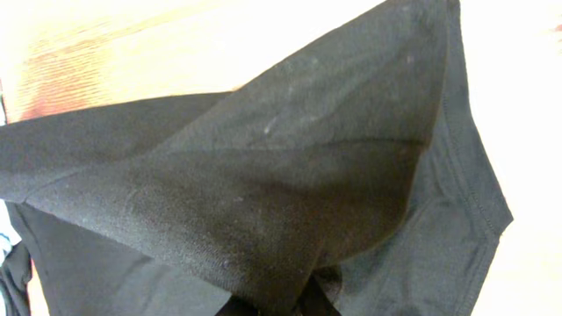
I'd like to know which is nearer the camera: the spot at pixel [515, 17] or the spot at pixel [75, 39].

The spot at pixel [515, 17]

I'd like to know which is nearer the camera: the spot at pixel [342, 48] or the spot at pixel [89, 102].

The spot at pixel [342, 48]

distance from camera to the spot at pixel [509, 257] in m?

0.235 metres

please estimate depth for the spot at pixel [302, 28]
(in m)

0.266 metres

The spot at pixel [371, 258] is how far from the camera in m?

0.264 metres

